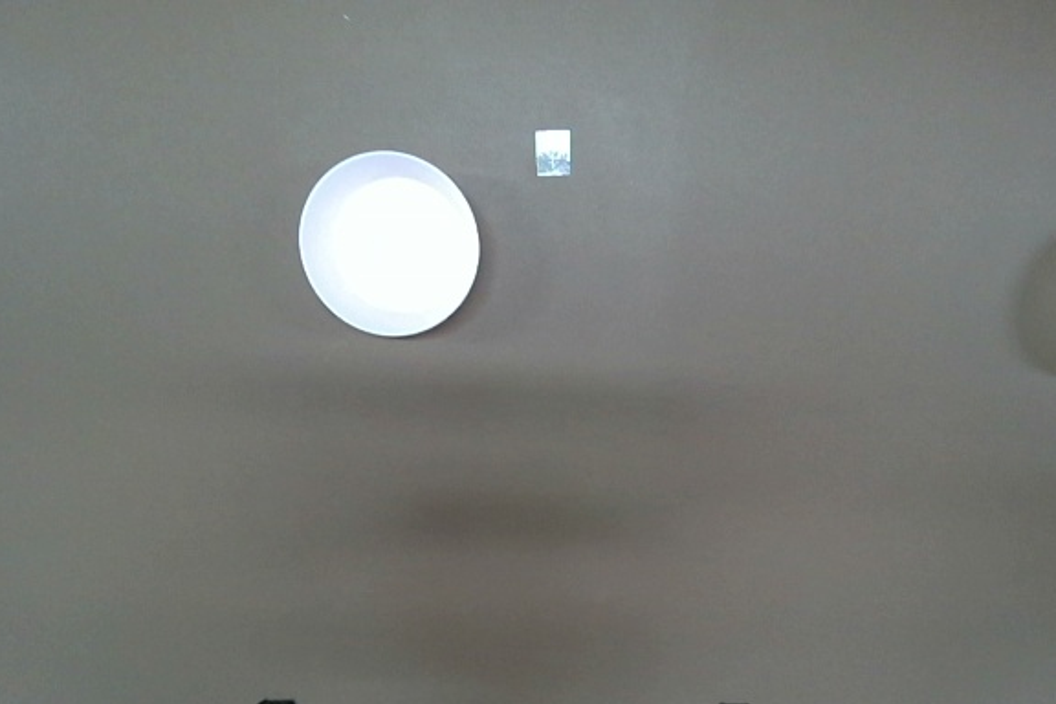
the pink bowl at (391, 246) - width: 0.126 m
the small tag at (554, 153) → the pink bowl at (391, 246) length: 0.134 m
depth of the small tag at (554, 153): 0.499 m
